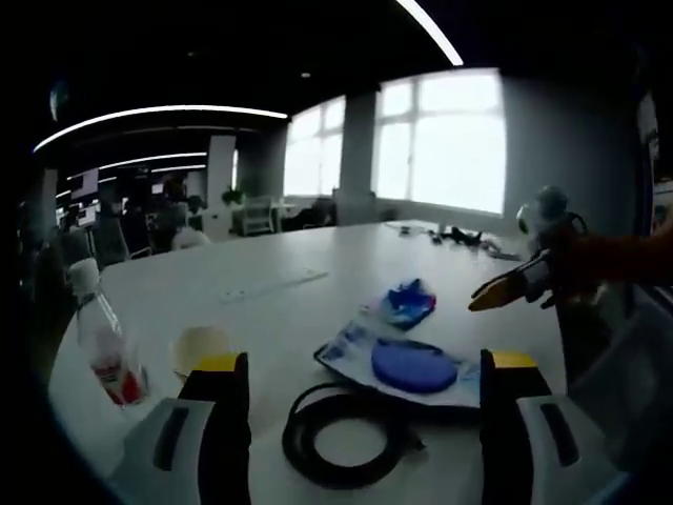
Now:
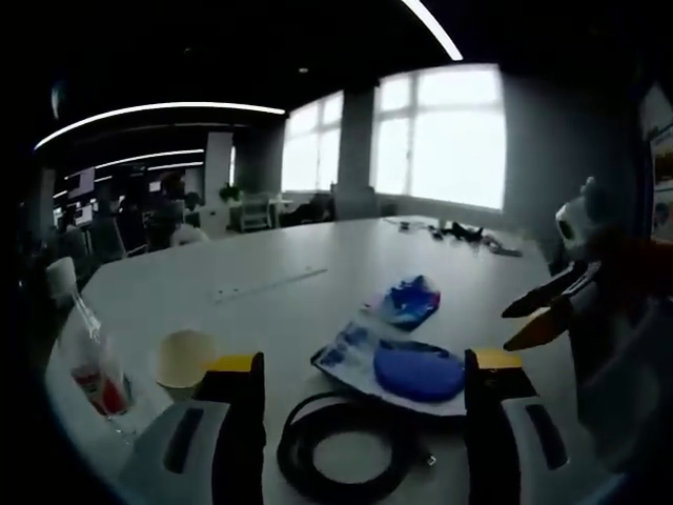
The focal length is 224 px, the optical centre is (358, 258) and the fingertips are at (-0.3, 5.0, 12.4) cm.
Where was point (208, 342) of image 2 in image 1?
[220, 338]
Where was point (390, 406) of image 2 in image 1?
[386, 396]
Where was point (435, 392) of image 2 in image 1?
[427, 385]
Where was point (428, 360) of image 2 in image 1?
[422, 356]
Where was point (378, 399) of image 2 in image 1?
[374, 390]
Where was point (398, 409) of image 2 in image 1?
[392, 399]
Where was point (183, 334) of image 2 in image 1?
[196, 330]
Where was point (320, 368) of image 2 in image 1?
[322, 362]
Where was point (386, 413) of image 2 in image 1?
[382, 403]
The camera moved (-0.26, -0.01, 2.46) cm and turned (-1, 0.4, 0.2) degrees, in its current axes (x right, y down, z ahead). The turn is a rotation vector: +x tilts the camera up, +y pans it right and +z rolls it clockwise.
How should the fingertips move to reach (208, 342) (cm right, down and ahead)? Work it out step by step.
In image 1: (220, 338)
Lens distortion: too large to triangulate
Estimated depth ≈ 15.0 cm
Right of the camera ≈ -12.8 cm
Down from the camera ≈ 7.1 cm
From the fingertips = (right, down, depth) − fingertips = (-12.8, 7.1, 15.0) − (-0.3, 5.0, 12.4) = (-12.5, 2.1, 2.6) cm
Between the fingers? no
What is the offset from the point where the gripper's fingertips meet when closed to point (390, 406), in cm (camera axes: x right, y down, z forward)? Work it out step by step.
In image 1: (386, 396)
Lens distortion: too large to triangulate
Estimated depth ≈ 16.6 cm
Right of the camera ≈ 2.9 cm
Down from the camera ≈ 13.1 cm
From the fingertips = (right, down, depth) − fingertips = (2.9, 13.1, 16.6) − (-0.3, 5.0, 12.4) = (3.2, 8.1, 4.2) cm
Between the fingers? no
